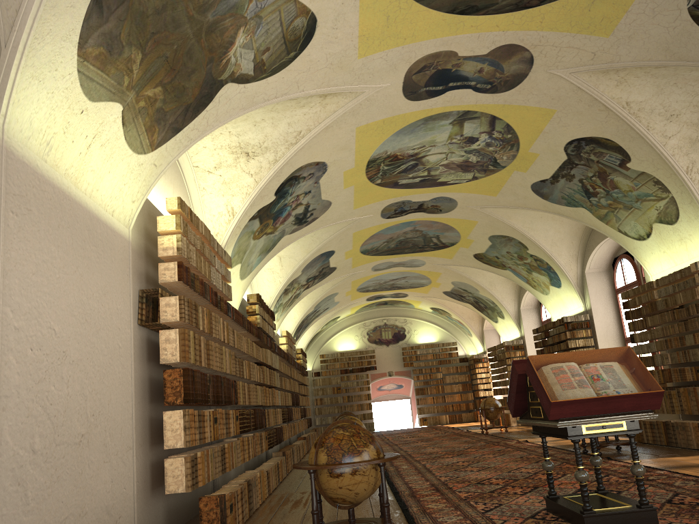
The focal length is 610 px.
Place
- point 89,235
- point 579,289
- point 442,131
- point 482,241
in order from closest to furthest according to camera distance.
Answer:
point 89,235
point 442,131
point 579,289
point 482,241

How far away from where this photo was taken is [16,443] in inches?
193

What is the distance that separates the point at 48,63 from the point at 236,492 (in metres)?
6.12

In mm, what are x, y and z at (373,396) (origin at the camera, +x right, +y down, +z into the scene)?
(1529, 7967, 39296)

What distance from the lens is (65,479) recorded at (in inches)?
224

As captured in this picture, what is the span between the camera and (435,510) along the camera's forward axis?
8.67 m

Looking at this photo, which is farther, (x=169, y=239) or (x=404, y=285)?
(x=404, y=285)

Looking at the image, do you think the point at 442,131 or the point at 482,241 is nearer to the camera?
the point at 442,131

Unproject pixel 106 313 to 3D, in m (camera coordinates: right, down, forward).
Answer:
(-2.84, 0.46, 7.08)

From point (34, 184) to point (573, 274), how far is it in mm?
18402

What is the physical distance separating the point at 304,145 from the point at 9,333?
8.04m

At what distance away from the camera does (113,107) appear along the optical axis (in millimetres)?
6765

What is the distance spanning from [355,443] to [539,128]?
30.9 ft

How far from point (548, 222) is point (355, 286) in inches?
467

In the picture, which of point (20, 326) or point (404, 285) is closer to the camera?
point (20, 326)

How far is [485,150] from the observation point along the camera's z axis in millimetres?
14920

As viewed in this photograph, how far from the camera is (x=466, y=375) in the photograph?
36600mm

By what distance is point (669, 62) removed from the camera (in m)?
10.3

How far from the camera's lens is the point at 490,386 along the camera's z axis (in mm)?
35130

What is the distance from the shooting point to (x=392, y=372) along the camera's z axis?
37450 mm

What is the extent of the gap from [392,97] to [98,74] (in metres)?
6.65

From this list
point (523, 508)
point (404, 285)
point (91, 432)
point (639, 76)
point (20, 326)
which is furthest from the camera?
point (404, 285)

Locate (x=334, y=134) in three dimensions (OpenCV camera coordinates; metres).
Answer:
(-0.30, -2.87, 12.39)
